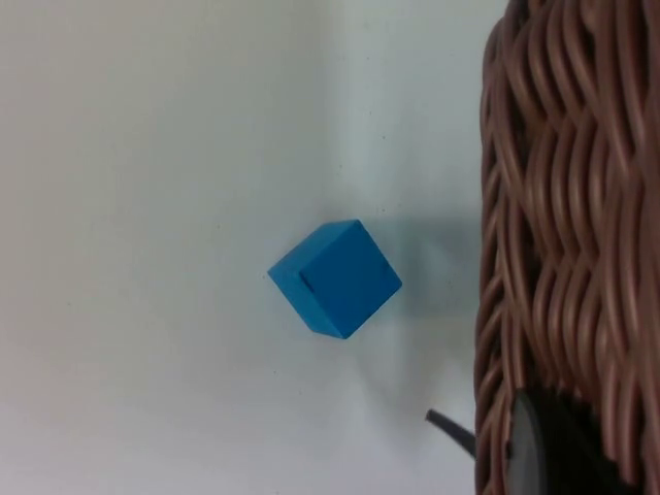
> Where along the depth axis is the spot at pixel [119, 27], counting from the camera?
Around 13.6 inches.
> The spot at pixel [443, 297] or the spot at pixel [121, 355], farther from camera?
The spot at pixel [443, 297].
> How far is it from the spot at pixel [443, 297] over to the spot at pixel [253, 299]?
Around 5.5 inches.
